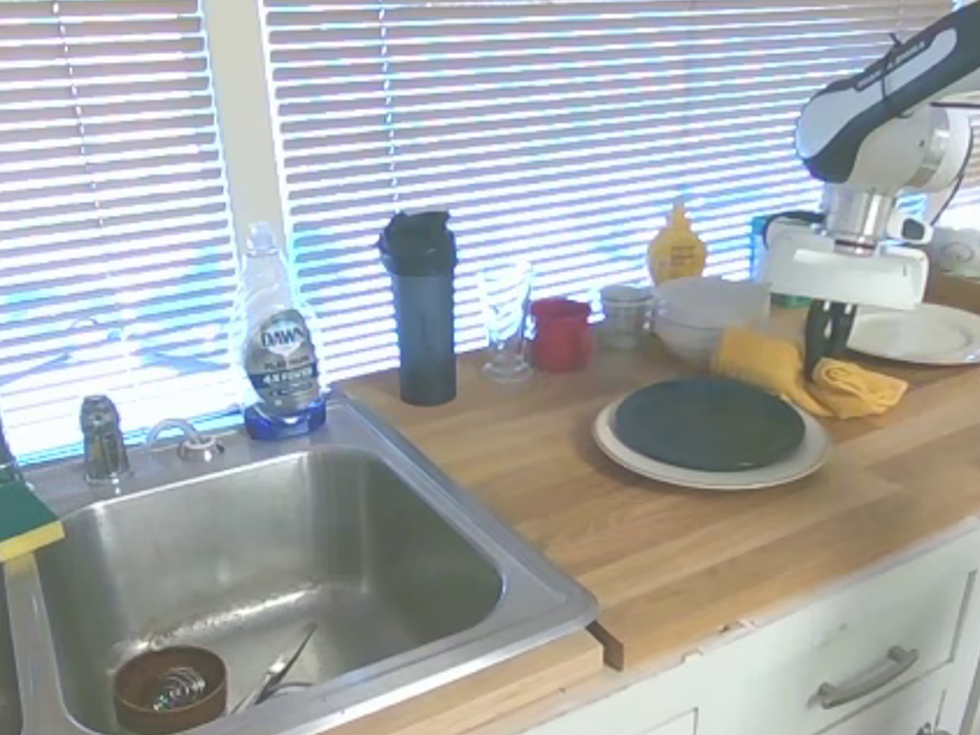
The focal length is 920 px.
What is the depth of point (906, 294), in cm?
107.9
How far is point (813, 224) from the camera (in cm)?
106.5
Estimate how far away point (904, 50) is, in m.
0.834
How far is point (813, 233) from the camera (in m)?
1.054
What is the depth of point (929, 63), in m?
0.805
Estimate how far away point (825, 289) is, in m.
1.070
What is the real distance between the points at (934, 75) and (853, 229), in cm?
24.8
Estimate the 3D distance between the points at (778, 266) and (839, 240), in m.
0.073
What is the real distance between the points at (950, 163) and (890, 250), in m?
0.140
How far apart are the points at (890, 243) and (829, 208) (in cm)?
8.2
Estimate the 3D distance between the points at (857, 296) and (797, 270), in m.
0.082
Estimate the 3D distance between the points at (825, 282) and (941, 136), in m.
0.202
